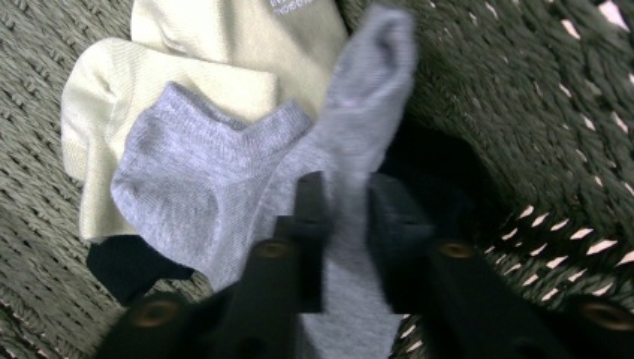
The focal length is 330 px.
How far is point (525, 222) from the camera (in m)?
0.151
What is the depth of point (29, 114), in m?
0.165
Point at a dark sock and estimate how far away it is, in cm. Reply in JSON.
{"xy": [123, 265], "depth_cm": 14.3}
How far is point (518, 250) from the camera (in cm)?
14.0
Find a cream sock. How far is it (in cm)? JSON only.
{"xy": [150, 83], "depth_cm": 13.0}
